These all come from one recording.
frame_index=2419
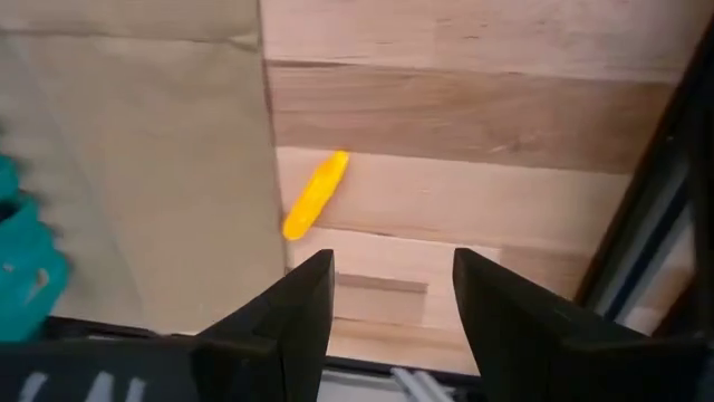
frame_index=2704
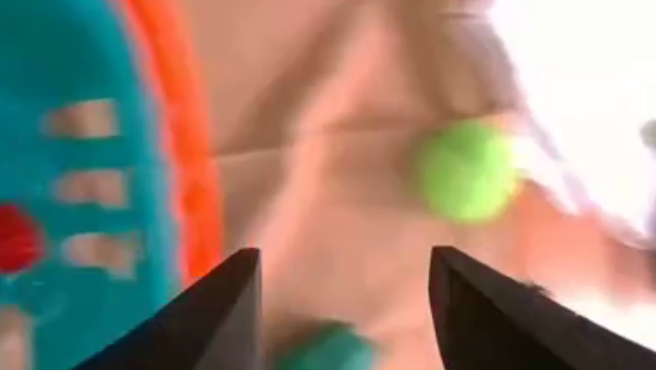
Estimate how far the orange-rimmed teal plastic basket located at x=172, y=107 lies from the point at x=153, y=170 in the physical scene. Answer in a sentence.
The straight-line distance between the point at x=153, y=170 and the orange-rimmed teal plastic basket located at x=172, y=107 is 2.0 cm.
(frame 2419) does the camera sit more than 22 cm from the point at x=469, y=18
no
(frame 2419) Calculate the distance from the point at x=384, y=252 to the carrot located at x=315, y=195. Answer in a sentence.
The distance of the point at x=384, y=252 from the carrot located at x=315, y=195 is about 6.1 cm.
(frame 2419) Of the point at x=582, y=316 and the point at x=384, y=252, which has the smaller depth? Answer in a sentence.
Between the point at x=582, y=316 and the point at x=384, y=252, the one closer to the camera is the point at x=582, y=316.
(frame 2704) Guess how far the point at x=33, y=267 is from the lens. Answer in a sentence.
In camera coordinates, the point at x=33, y=267 has a depth of 21.6 cm.
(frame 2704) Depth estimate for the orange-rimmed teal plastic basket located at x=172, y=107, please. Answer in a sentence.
Seen from the camera, the orange-rimmed teal plastic basket located at x=172, y=107 lies at a depth of 15.9 cm.
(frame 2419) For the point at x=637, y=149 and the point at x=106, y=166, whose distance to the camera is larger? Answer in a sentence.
Measured from the camera, the farther of the point at x=637, y=149 and the point at x=106, y=166 is the point at x=106, y=166.
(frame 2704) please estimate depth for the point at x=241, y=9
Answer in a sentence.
The distance from the camera to the point at x=241, y=9 is 24.5 cm.
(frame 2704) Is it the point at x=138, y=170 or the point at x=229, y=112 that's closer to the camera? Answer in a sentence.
Between the point at x=138, y=170 and the point at x=229, y=112, the lens is nearest to the point at x=138, y=170.
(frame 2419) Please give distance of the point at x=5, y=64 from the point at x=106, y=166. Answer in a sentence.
The point at x=5, y=64 and the point at x=106, y=166 sit about 6.6 cm from each other.
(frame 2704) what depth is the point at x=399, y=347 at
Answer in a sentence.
The camera depth at the point at x=399, y=347 is 30.7 cm.
